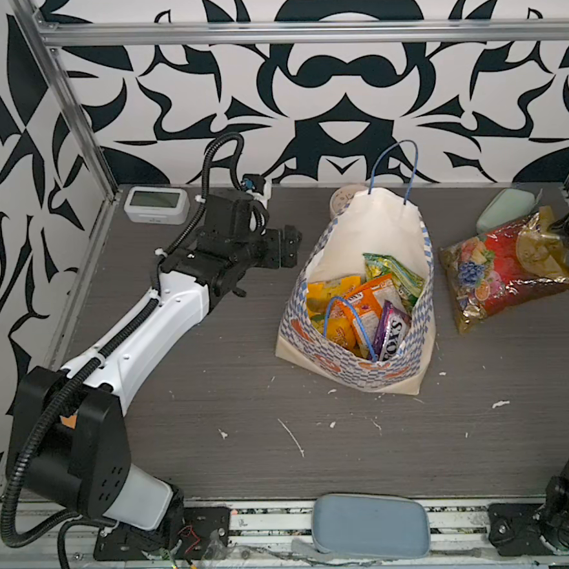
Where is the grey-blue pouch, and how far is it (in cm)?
(345, 526), 73.3 cm
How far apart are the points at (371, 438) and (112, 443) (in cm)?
51.6
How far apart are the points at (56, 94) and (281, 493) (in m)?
0.90
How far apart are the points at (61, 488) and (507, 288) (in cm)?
76.7
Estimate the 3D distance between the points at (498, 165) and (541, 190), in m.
0.12
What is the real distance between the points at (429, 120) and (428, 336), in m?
0.52
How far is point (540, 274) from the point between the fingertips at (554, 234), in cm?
10.8
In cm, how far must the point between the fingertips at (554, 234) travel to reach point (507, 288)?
15.7
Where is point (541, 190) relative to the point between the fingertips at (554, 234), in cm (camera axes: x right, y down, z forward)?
7.9, -10.9, 23.3
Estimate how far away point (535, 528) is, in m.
0.75
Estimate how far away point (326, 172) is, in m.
1.26
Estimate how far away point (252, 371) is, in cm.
93.3
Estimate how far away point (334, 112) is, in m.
1.12
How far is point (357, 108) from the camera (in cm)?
111.5
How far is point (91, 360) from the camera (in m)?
0.46
